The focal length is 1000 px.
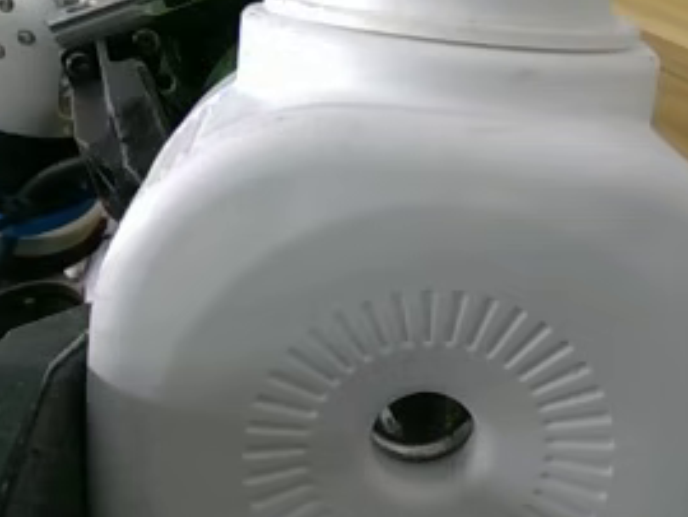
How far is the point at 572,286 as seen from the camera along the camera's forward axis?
0.076m

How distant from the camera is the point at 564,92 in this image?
0.079 metres

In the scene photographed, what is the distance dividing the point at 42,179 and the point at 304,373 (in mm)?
275

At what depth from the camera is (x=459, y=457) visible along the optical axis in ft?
0.277

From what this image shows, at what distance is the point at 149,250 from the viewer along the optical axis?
0.076 m

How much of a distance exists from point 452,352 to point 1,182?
0.931 feet

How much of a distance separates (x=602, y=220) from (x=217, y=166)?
0.096 feet

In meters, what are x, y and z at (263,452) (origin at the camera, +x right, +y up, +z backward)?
(-0.006, -0.016, -0.081)

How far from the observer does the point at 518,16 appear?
8.0cm

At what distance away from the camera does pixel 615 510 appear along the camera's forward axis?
82mm

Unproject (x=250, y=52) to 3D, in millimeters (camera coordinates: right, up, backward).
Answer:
(-8, 19, -89)

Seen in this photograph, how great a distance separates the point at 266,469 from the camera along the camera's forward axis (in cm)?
8.1

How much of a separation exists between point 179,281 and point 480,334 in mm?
24

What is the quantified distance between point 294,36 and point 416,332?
0.027m

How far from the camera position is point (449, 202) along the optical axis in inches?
2.92

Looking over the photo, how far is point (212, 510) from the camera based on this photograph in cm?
8.2

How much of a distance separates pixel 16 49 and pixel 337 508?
25.1 centimetres

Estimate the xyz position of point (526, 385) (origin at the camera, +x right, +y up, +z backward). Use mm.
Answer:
(15, -10, -80)
